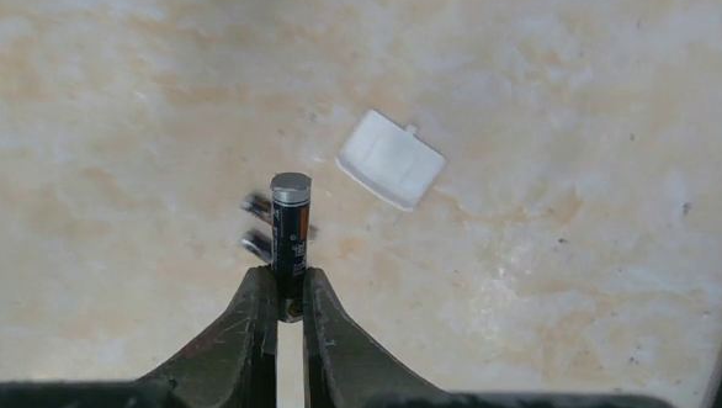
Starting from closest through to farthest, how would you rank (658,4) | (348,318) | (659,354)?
1. (348,318)
2. (658,4)
3. (659,354)

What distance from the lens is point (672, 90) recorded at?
275 millimetres

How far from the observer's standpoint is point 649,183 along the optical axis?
0.922 ft

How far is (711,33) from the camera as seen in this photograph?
27.0 cm

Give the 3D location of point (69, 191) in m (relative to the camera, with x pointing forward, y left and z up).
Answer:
(0.303, 0.176, 0.007)

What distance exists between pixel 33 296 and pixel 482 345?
0.892ft

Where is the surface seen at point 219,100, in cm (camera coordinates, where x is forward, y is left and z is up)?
(29.0, 7.9, 5.8)

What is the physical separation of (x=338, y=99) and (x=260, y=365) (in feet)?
0.708

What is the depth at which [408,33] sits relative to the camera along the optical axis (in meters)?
0.279

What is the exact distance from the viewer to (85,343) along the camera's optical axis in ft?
1.033

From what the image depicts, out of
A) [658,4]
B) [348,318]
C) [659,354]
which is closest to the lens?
[348,318]

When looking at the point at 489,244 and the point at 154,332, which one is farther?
the point at 154,332

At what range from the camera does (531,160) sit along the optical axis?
0.283 meters

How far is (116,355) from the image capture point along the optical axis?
0.315 metres

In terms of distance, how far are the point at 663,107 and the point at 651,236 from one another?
2.51 inches

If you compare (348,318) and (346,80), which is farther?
(346,80)

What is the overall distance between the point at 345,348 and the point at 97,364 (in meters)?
0.289

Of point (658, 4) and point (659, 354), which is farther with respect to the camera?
point (659, 354)

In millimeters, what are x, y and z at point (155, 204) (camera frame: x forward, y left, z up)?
(300, 120, 0)

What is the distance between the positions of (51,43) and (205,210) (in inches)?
5.26

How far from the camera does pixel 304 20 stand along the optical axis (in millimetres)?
282

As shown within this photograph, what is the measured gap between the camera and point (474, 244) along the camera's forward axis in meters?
0.291

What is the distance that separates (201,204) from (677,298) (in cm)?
25.6
